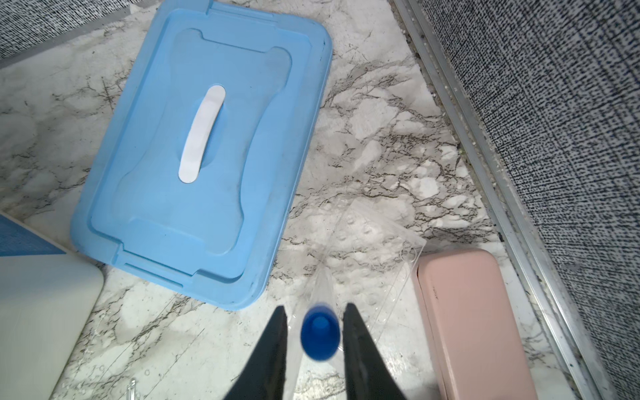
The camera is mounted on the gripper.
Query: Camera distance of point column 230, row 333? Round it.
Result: 9 in
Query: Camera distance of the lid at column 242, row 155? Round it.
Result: 10 in
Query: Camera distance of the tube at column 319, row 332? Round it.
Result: 3 in
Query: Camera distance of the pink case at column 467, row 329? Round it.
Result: 8 in
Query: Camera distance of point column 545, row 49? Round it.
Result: 8 in
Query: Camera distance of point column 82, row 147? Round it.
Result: 11 in
